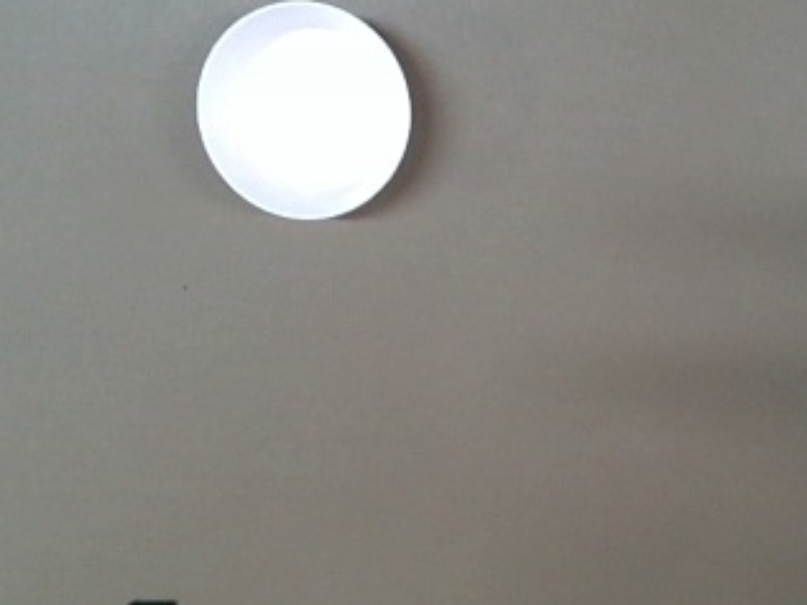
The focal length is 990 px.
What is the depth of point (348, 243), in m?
0.61
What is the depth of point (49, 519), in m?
0.65
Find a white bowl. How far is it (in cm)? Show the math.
Location: (305, 93)
Opposite edges: (303, 1), (303, 218)
Apparent size = 218 - 1 = 217 px
True size ≈ 12.2 cm
Depth = focal length · true size / apparent size = 990 · 12.2 / 217 = 55.7 cm
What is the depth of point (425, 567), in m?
0.65
